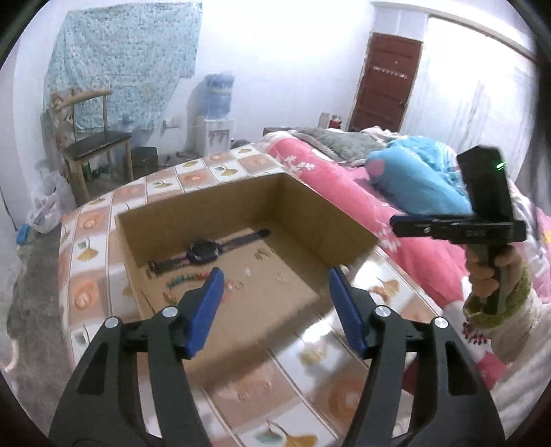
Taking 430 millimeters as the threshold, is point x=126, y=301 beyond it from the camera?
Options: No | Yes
No
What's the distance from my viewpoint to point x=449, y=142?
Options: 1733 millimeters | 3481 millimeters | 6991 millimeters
1733 millimeters
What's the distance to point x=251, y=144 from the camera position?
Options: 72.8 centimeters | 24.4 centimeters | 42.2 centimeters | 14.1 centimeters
72.8 centimeters
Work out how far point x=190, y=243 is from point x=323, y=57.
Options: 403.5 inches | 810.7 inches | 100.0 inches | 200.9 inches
100.0 inches
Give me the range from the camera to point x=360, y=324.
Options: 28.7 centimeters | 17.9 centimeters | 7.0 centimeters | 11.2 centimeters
7.0 centimeters
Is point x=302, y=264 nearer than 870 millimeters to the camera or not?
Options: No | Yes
Yes
